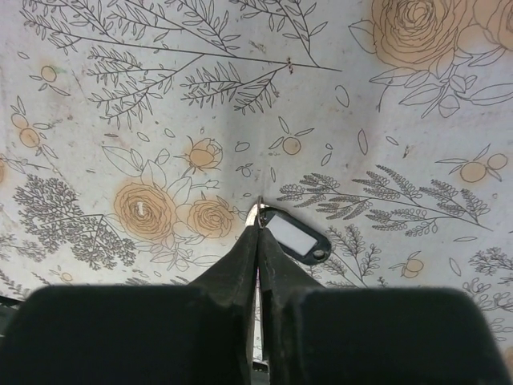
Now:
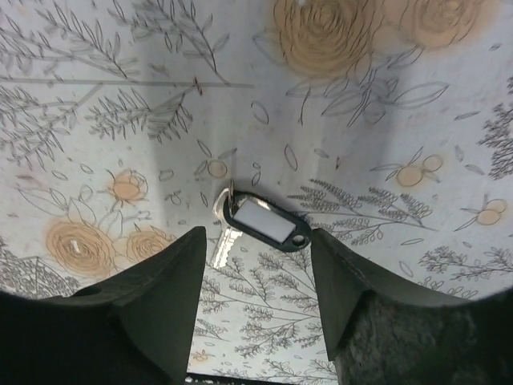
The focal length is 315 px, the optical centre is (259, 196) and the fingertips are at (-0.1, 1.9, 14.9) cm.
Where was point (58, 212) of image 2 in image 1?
[132, 172]
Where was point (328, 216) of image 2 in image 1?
[387, 203]
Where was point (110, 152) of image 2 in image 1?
[194, 119]
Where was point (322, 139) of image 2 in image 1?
[395, 127]
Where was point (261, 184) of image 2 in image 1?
[330, 165]
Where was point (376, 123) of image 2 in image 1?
[449, 116]
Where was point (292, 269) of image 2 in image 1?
[343, 255]
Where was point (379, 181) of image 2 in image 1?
[443, 174]
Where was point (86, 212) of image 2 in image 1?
[159, 176]
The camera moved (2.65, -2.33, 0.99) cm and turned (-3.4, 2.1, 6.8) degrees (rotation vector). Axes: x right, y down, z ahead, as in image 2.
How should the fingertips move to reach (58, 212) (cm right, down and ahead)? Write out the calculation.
Match in image 1: (132, 172)
Lens distortion: small
Corrected for the turn = (132, 172) rotated by (3.4, -2.1, -6.8) degrees = (115, 169)
Shift in x = 115 - 58 = 57 px
Pixels from centre = 115 - 259 = -144 px
Depth = (focal length * move right - pixels from centre * move ahead) / shift = (315 * 2.65 - (-144) * 0.99) / 57 = (834.75 - (-142.56)) / 57 = 977.31 / 57 = 17.1 cm
Right of the camera = (x - centre x) * depth / focal length = (58 - 259) * 17.1 / 315 = -10.9 cm
Down from the camera = (y - centre y) * depth / focal length = (212 - 196) * 17.1 / 315 = 0.9 cm
Offset = (right, down, depth) - fingertips = (-10.9, 0.9, 17.1) - (-0.1, 1.9, 14.9) = (-10.8, -1.0, 2.2) cm
Is that point where the fingertips would close? no
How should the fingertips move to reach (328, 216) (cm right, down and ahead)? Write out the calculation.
Match in image 1: (387, 203)
Lens distortion: small
Corrected for the turn = (387, 203) rotated by (3.4, -2.1, -6.8) degrees = (373, 170)
Shift in y = 170 - 216 = -46 px
Pixels from centre = 170 - 196 = -26 px
Depth = (focal length * move down - pixels from centre * move ahead) / shift = (315 * (-2.33) - (-26) * 0.99) / (-46) = (-733.95 - (-25.74)) / (-46) = -708.21 / (-46) = 15.4 cm
Right of the camera = (x - centre x) * depth / focal length = (328 - 259) * 15.4 / 315 = 3.4 cm
Down from the camera = (y - centre y) * depth / focal length = (216 - 196) * 15.4 / 315 = 1.0 cm
Offset = (right, down, depth) - fingertips = (3.4, 1.0, 15.4) - (-0.1, 1.9, 14.9) = (3.5, -0.9, 0.5) cm
Is that point where the fingertips would close? maybe
